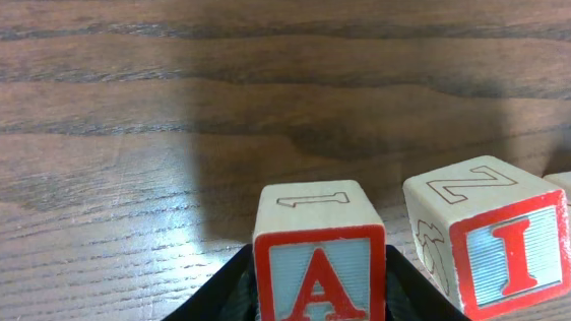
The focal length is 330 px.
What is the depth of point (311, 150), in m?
0.098
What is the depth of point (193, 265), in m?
0.103
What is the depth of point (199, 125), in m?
0.093
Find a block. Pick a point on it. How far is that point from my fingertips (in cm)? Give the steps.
Where the fingertips would meet: at (312, 261), depth ~ 9.5 cm
Block: at (319, 235), depth ~ 7.1 cm
Ahead = object depth - fingertip depth = 7.1 - 9.5 = -2.4 cm
Right of the fingertips ~ 0.2 cm
Down from the fingertips ~ -1.4 cm
Total distance = sqrt(ahead**2 + right**2 + down**2) = sqrt((-2.4)**2 + 0.2**2 + (-1.4)**2) = 2.8 cm
